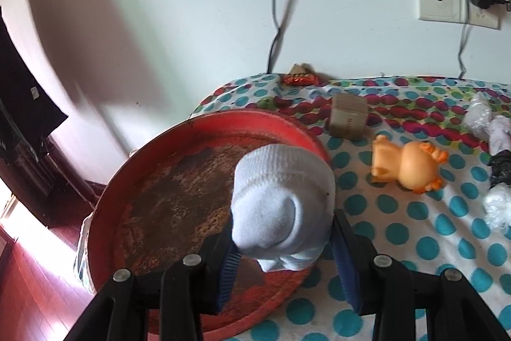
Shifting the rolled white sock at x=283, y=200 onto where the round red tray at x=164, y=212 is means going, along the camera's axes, 16.2 centimetres left, 6.6 centimetres down and 20.0 centimetres forward.
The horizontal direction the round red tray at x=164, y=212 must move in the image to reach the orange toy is right.
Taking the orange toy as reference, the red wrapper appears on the left side in the photo.
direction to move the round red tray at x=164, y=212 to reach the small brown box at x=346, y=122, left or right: right
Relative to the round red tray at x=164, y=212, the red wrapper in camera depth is farther.
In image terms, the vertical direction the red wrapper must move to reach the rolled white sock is down.
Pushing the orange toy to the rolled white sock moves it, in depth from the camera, closer
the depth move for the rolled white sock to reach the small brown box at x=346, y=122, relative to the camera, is farther
